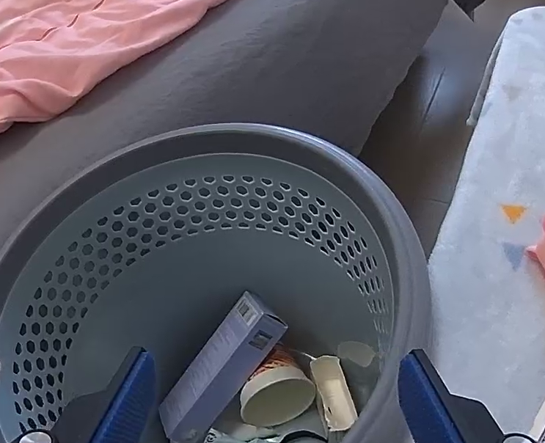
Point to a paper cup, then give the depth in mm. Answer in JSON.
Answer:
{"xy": [278, 392], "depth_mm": 375}

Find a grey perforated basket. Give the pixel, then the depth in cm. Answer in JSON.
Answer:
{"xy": [395, 220], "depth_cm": 21.3}

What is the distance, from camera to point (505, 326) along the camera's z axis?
7.31 inches

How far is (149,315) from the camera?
37.1 cm

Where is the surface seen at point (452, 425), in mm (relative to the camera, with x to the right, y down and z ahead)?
(37, 42, 81)

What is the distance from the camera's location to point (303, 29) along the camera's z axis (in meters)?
0.47

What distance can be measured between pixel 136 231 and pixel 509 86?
31.0 centimetres

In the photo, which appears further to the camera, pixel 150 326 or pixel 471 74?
pixel 471 74

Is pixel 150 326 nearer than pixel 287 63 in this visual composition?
Yes

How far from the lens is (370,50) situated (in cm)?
60.6

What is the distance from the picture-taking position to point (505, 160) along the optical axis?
25.3 centimetres

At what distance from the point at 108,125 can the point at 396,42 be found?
0.53 m

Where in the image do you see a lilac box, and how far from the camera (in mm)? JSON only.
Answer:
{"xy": [223, 370], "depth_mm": 369}

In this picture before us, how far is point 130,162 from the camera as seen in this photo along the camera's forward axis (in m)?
0.30

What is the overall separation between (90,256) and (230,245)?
4.40 inches

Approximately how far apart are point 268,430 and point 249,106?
12.14 inches

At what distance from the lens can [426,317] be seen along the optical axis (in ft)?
0.59

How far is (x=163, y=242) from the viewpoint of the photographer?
1.152ft

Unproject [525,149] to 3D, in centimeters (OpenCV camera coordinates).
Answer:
(16.3, -4.8, 25.6)

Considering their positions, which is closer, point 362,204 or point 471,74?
point 362,204
